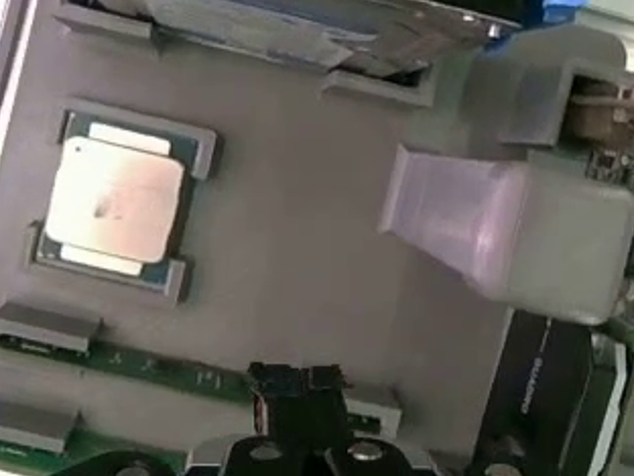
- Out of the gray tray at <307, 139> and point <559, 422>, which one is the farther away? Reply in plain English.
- Given the gray tray at <307, 139> and point <559, 422>, the farther one from the lens is the gray tray at <307, 139>.
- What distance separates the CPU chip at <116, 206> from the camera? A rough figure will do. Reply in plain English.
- The estimated depth of the CPU chip at <116, 206> from the camera is 272mm.
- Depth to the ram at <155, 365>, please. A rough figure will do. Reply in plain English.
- Looking through the camera, the ram at <155, 365> is about 281mm away.
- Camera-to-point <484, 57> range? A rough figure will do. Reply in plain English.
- Along the camera's viewing axis, point <484, 57> is 294mm out.
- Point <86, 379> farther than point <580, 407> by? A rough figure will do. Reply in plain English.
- Depth-wise, point <86, 379> exceeds point <580, 407> by 54mm.
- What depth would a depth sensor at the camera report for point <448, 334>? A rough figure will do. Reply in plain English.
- The depth of point <448, 334> is 306mm.
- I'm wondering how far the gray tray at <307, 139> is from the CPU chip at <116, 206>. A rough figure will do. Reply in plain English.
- The CPU chip at <116, 206> and the gray tray at <307, 139> are 72mm apart.
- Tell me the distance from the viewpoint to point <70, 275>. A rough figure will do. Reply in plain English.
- The camera depth at point <70, 275> is 279mm.
